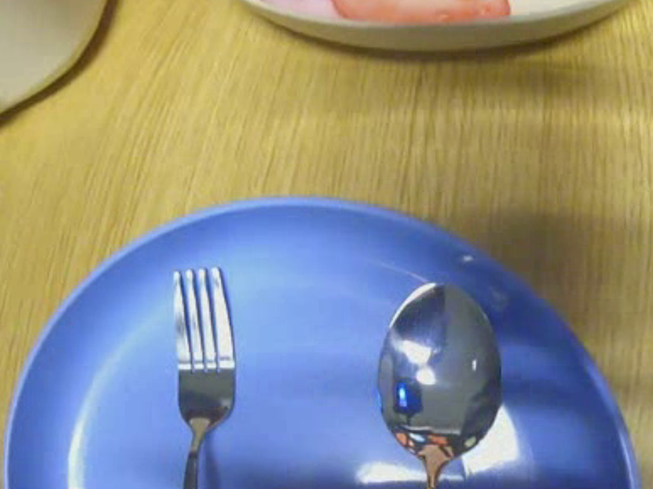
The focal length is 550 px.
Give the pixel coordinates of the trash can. I can't see the trash can here.
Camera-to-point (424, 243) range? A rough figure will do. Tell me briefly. Estimated at 0.15 m.
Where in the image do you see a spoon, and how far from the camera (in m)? (436, 452), 0.14 m
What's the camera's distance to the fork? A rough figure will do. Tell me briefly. Close to 0.17 m.
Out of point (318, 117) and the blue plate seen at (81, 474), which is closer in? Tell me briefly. Should be the blue plate seen at (81, 474).
